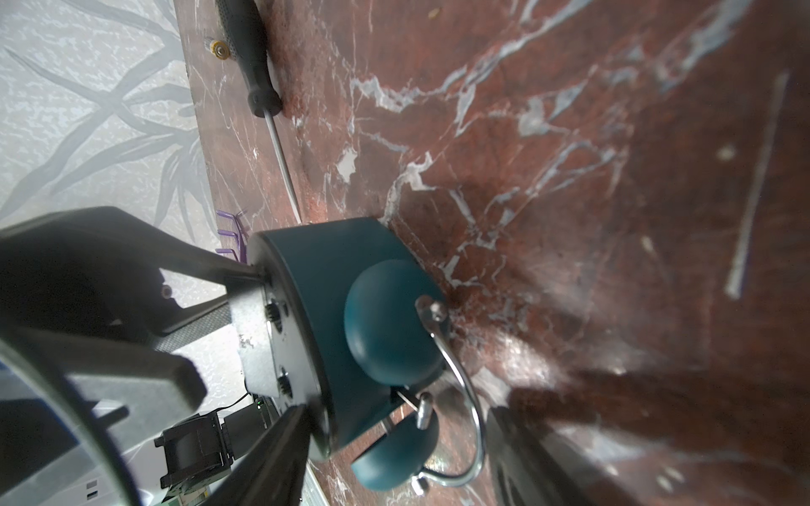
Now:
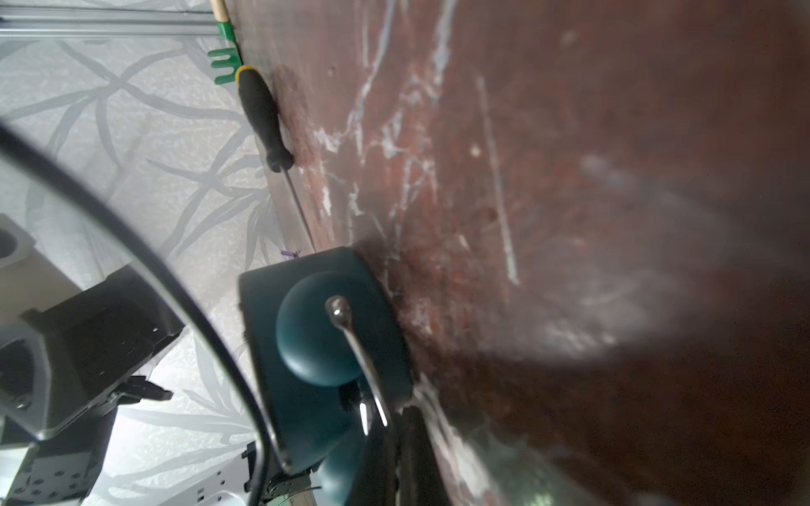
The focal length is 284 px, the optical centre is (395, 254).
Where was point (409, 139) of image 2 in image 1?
[584, 120]
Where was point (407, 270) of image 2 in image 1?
[504, 261]
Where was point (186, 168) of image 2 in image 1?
[75, 80]
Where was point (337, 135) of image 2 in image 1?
[411, 91]
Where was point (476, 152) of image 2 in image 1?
[727, 155]
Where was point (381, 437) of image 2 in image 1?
moved
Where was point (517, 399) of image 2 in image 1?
[670, 405]
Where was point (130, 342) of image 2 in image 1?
moved
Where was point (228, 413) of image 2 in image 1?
hidden
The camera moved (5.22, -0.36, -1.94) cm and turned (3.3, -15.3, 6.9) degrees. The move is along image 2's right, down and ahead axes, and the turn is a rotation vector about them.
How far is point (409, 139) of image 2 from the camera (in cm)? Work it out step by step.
Same point in image 1: (584, 120)
Lens distortion: small, but non-square pixels can throw off triangulation
Depth by eye ≈ 7.2 cm
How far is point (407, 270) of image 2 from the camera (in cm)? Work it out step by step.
Same point in image 1: (504, 261)
Lens distortion: small
Corrected for the turn = (504, 261) rotated by (-3.3, 15.3, -6.9) degrees = (605, 260)
Shift in x = 605 - 407 = 198 px
Pixels from centre = 605 - 395 = 210 px
Depth = (focal length · move right - pixels from centre · move ahead) / shift = (284 · 5.22 - 210 · (-1.94)) / 198 = (1482.48 - (-407.4)) / 198 = 1889.88 / 198 = 9.5 cm
